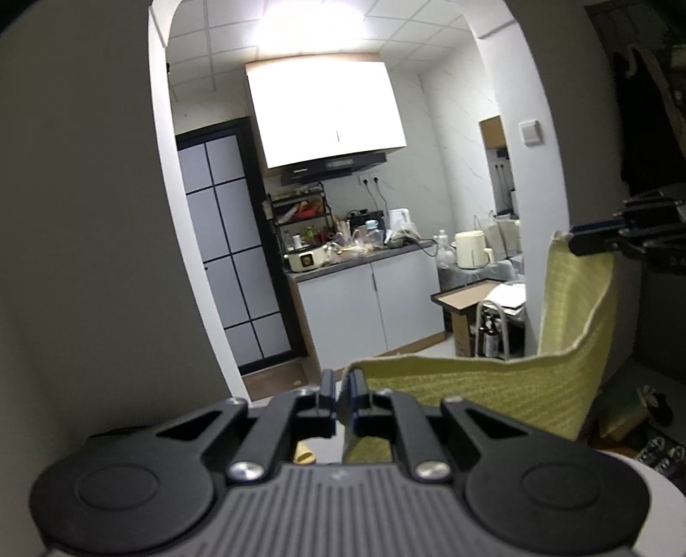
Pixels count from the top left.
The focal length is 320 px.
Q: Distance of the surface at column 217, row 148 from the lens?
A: about 6.7 ft
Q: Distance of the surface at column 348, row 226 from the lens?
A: about 7.3 ft
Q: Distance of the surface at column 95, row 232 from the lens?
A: about 1.6 ft
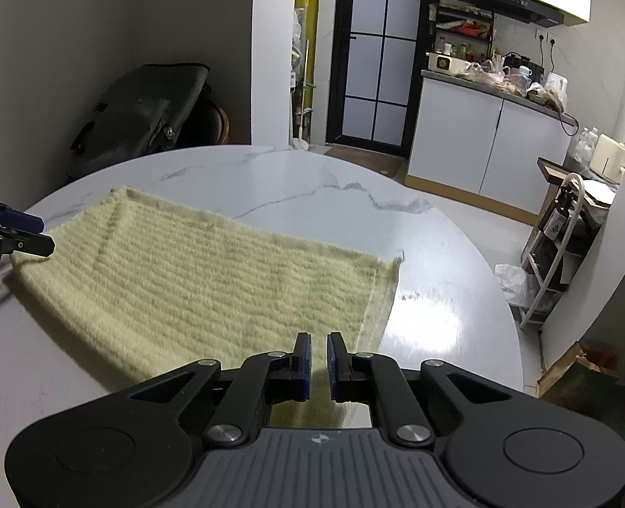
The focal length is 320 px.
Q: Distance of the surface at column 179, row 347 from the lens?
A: about 0.6 ft
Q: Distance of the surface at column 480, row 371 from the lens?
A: about 0.6 ft
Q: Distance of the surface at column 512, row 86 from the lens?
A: about 4.7 ft
